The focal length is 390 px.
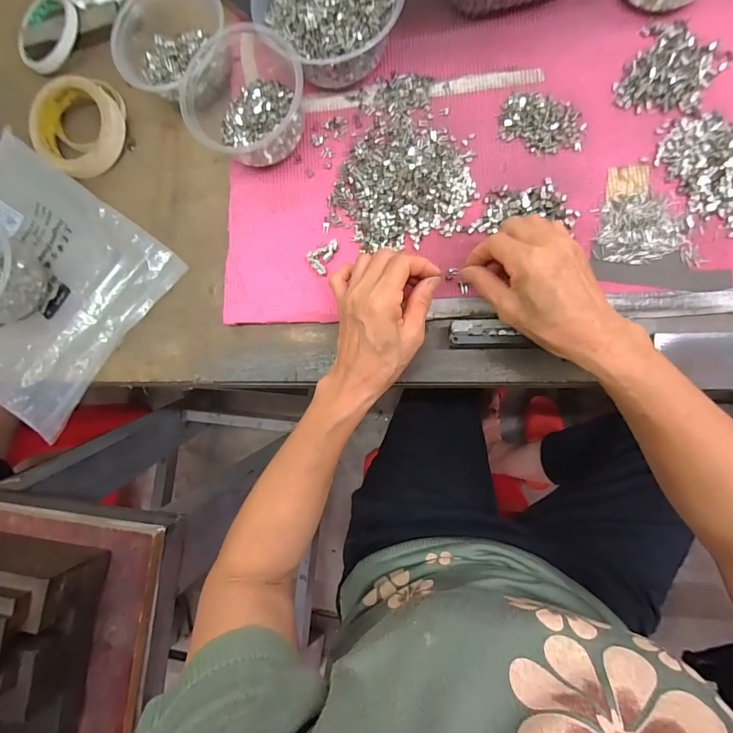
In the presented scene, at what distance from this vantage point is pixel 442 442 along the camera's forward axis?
1.911 feet

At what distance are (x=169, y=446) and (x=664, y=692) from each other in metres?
0.949

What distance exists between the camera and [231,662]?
9.81 inches

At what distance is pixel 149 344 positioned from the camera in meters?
0.413

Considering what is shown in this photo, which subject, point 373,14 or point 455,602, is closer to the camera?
point 455,602

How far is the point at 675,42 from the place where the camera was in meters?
0.357

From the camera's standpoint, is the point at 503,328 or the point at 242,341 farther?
the point at 242,341

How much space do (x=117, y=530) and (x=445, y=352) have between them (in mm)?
404

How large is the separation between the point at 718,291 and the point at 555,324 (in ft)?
0.595

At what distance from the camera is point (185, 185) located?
16.93 inches

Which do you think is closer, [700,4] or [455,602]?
[455,602]

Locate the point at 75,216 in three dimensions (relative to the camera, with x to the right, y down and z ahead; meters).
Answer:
(-0.316, -0.162, 0.426)

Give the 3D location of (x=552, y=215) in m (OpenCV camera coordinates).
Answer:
(0.169, -0.137, 0.357)

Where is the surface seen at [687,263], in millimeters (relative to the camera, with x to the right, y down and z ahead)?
(280, -90, 343)

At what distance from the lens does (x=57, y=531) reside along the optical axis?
43.3cm

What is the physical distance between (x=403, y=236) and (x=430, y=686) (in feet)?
1.126

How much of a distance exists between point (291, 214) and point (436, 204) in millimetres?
144

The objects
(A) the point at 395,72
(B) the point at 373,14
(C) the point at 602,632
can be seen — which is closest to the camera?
(C) the point at 602,632

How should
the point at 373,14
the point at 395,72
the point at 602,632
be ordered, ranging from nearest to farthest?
the point at 602,632
the point at 373,14
the point at 395,72

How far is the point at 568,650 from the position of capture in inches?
10.31

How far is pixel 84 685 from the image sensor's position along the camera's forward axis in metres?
0.411

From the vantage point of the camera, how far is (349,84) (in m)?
0.389

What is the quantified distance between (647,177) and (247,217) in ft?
1.244
